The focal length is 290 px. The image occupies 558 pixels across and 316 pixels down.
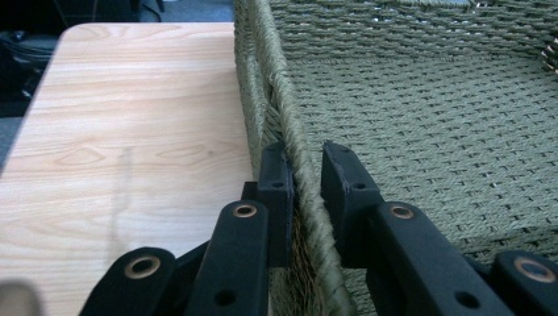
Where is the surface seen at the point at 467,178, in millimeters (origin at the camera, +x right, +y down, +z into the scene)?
(145, 15, 218)

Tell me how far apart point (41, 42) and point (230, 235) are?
160.0 centimetres

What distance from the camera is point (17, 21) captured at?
3.920 feet

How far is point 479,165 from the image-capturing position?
0.227 meters

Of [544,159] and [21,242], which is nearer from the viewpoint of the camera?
[21,242]

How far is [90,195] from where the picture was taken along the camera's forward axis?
0.635ft

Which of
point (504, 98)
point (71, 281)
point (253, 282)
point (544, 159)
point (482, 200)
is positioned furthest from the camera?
point (504, 98)

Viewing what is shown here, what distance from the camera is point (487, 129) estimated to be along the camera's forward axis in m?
0.251

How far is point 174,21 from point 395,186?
159.5 cm

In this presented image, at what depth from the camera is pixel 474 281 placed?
5.1cm

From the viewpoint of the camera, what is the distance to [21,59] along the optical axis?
1054mm

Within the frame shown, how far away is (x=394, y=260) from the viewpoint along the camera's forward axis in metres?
0.061

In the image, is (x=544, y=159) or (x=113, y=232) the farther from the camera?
(x=544, y=159)

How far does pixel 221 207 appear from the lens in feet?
0.645

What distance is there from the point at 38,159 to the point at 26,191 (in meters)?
0.027

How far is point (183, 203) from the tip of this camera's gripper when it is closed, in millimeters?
114

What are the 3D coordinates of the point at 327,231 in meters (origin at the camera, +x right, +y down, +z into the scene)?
(0.013, 0.019, 0.076)

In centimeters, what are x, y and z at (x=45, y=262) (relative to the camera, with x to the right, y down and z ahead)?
(-13.5, 6.0, 16.4)

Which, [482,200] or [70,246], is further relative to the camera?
[482,200]

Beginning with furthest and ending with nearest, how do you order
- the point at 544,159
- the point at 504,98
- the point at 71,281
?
the point at 504,98 → the point at 544,159 → the point at 71,281

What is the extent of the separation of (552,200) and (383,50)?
0.627 feet

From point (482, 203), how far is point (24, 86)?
139.1cm

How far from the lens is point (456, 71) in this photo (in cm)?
29.7

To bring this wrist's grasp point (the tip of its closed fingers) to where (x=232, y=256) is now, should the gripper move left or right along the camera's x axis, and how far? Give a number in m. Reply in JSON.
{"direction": "left", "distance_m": 0.019}

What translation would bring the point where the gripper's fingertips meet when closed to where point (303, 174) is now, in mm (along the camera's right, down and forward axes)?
(-2, -3, -26)

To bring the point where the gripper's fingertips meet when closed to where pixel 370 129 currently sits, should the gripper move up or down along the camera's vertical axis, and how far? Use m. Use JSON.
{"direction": "up", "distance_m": 0.031}

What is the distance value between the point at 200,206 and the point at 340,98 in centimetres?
15.4
